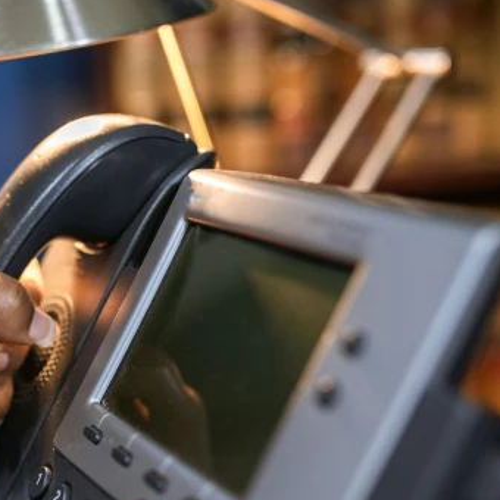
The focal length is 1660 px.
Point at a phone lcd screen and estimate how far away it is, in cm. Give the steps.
Pixel: (225, 350)
Opposite edges: (172, 450), (278, 247)
Apparent span = √((278 - 172)² + (450 - 247)²) = 229 px
Actual span ≈ 7.0 cm
Depth = focal length · actual span / apparent span = 1660 · 7.0 / 229 = 50.7 cm
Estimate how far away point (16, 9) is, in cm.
58.8
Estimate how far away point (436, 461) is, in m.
0.426
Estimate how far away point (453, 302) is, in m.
0.431
